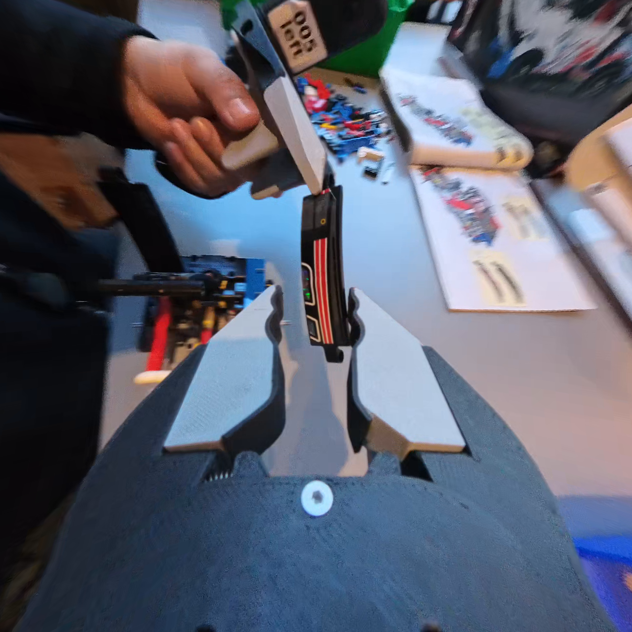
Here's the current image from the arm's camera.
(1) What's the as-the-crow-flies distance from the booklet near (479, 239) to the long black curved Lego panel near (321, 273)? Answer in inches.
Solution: 12.7 inches
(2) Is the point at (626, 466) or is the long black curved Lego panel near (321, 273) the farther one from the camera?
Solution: the point at (626, 466)
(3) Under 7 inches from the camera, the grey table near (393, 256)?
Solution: no
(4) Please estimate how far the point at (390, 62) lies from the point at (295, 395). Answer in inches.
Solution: 26.8 inches
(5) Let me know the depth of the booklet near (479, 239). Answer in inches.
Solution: 14.1 inches
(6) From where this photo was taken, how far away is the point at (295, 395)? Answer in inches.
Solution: 9.5 inches
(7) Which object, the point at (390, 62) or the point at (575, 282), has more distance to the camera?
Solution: the point at (390, 62)
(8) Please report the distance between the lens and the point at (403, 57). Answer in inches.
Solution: 21.9 inches
